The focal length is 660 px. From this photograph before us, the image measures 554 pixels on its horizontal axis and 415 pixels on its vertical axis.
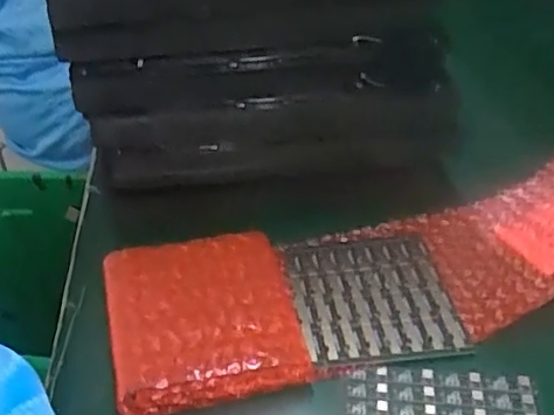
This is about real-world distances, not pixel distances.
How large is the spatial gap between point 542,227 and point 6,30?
2.628ft

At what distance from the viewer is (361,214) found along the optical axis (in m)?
0.485

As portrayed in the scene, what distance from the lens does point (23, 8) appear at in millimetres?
913

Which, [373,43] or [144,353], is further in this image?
[373,43]

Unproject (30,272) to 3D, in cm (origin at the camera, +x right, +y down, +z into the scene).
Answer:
(-33.3, 8.8, 85.9)

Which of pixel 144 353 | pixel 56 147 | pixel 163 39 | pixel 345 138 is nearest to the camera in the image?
pixel 144 353

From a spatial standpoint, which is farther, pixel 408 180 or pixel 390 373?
pixel 408 180

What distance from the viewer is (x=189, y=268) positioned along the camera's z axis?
0.424 m

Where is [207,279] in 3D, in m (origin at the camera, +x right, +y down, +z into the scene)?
(-0.044, 0.046, 0.415)

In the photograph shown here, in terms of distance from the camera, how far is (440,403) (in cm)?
36.5

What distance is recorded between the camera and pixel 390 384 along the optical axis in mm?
375

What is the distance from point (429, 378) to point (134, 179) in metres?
0.229

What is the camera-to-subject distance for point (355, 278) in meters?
0.443

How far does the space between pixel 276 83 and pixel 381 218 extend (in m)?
0.127

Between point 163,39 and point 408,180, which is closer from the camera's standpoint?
point 163,39

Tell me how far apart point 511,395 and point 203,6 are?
0.286m

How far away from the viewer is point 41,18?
0.906 meters

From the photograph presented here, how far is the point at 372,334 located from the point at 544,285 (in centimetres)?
10.2

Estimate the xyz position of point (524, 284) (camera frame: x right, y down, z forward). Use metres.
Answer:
(0.147, 0.047, 0.416)

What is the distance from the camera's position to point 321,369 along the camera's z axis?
1.242ft

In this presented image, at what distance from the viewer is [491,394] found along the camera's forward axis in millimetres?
369

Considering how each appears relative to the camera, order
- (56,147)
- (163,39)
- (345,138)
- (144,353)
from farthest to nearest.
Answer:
1. (56,147)
2. (345,138)
3. (163,39)
4. (144,353)

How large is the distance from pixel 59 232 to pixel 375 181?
0.504 meters
